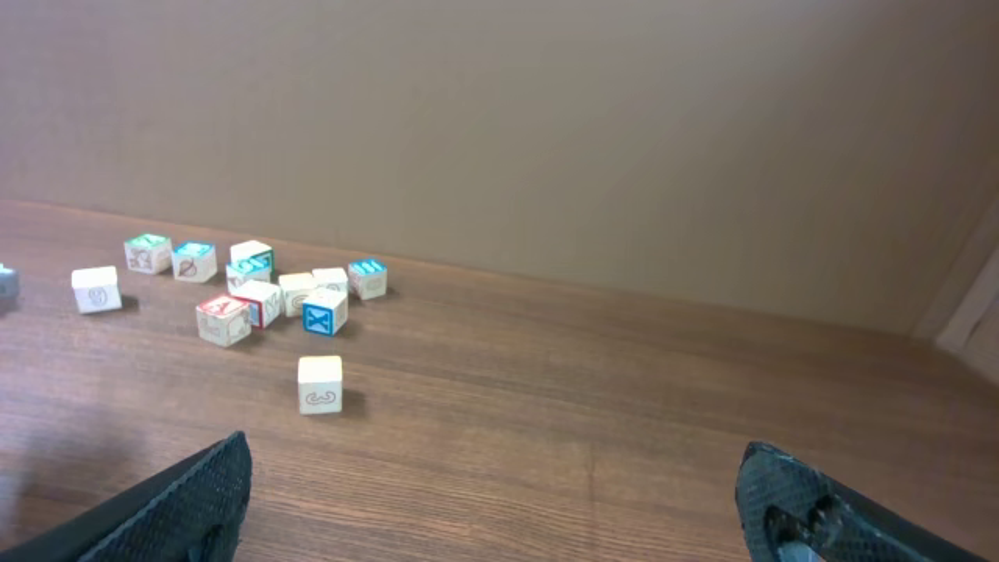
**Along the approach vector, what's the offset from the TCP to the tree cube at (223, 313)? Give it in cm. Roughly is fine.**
30

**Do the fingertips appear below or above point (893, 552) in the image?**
above

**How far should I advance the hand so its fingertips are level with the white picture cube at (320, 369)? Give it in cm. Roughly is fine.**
23

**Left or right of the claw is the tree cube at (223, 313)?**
left

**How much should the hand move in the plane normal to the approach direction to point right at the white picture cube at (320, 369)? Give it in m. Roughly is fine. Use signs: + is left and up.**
(0.13, -0.14)

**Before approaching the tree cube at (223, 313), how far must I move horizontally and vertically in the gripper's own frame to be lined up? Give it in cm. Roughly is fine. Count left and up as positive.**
(23, -13)

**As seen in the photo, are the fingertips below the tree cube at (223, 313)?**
yes

